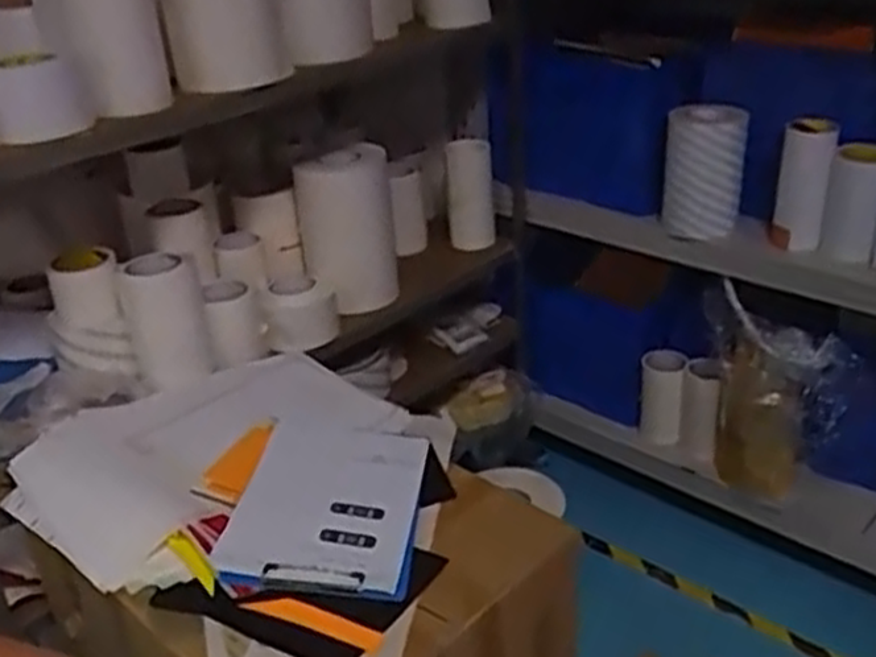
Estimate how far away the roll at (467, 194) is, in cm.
190.4
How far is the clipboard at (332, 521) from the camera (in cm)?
117.4
